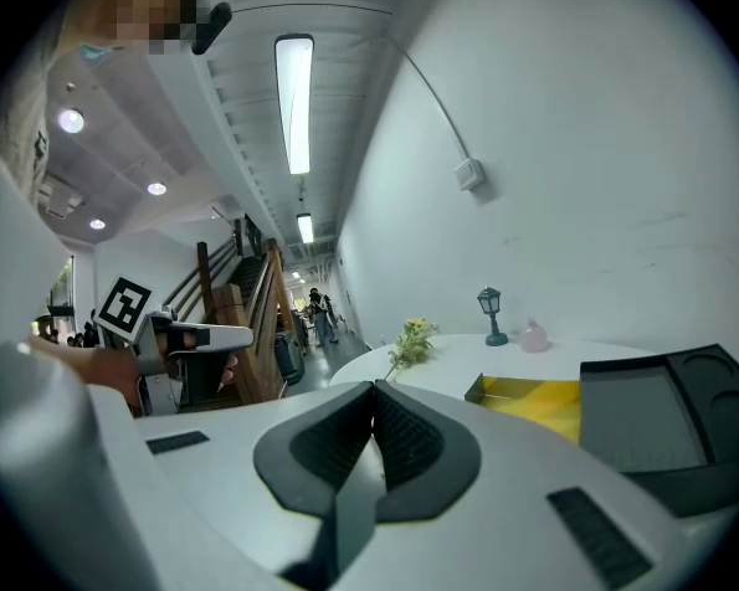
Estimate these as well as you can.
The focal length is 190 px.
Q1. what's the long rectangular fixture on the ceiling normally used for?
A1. Lighting the hallway

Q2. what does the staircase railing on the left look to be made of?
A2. It looks like it's made of brown wood.

Q3. Camera distance of the yellow box at (x=527, y=396)?
A3. 0.254 meters or so.

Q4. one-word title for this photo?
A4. Workspace

Q5. In this picture, how far from the camera is pixel (x=297, y=342)?
A5. About 2.956 meters from the camera.

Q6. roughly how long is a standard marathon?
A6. About 42 km (26.2 miles)

